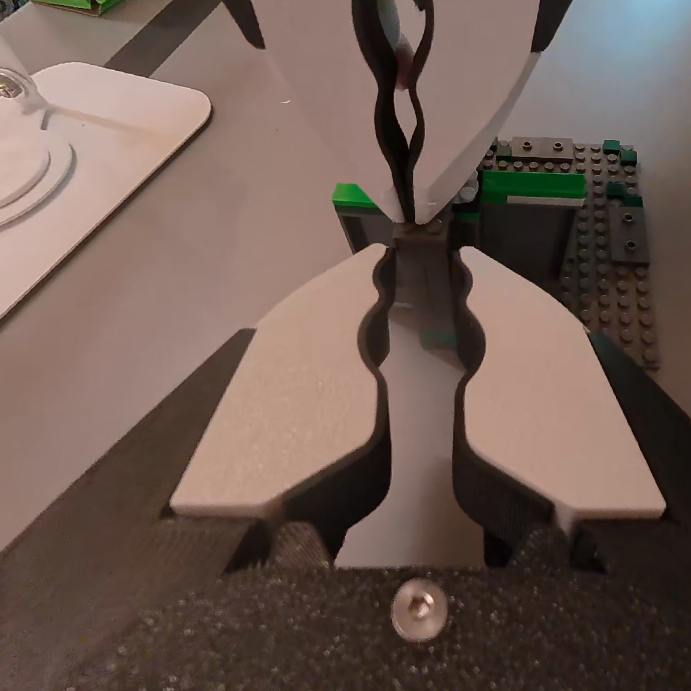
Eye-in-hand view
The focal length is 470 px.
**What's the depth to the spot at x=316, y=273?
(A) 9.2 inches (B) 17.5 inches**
A

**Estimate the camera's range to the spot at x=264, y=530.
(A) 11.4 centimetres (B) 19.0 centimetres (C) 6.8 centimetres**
C

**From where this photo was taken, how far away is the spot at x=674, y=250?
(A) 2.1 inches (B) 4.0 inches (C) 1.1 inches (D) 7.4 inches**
D

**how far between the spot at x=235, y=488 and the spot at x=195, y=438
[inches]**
0.5 inches

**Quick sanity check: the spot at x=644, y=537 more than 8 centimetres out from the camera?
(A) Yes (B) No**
B

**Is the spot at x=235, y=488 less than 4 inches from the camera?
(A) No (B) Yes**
B

